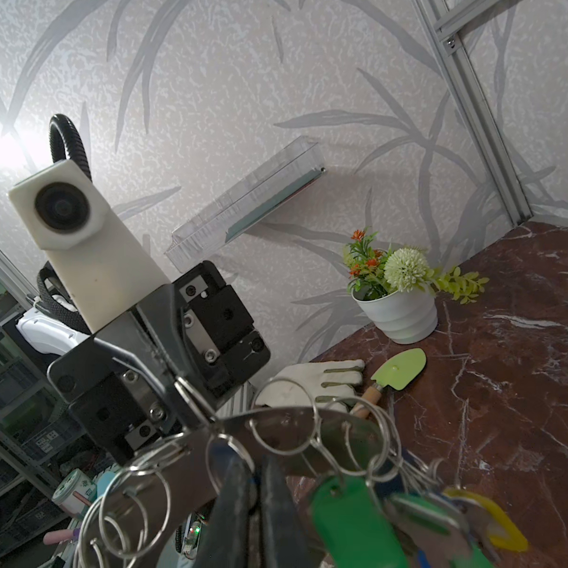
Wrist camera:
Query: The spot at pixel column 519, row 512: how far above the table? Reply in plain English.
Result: Relative to the table, the height of the spot at pixel column 519, row 512 is 0.0cm.
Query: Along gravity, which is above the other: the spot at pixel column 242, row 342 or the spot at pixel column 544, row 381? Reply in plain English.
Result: Of the spot at pixel column 242, row 342 and the spot at pixel column 544, row 381, the spot at pixel column 242, row 342 is higher.
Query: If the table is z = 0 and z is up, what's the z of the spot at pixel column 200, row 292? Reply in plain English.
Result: The spot at pixel column 200, row 292 is 36.2cm above the table.
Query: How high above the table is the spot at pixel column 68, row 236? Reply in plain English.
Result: Measured up from the table, the spot at pixel column 68, row 236 is at 42.5cm.
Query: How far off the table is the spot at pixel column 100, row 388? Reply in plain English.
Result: The spot at pixel column 100, row 388 is 36.2cm above the table.
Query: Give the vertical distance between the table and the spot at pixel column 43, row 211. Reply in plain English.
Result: The spot at pixel column 43, row 211 is 43.8cm above the table.
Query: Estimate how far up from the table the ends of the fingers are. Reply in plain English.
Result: The fingertips are 33.4cm off the table.
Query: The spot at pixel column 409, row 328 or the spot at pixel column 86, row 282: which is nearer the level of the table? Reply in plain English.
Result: Of the spot at pixel column 409, row 328 and the spot at pixel column 86, row 282, the spot at pixel column 409, row 328 is lower.
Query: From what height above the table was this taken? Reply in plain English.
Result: The lens's height over the table is 39.6cm.
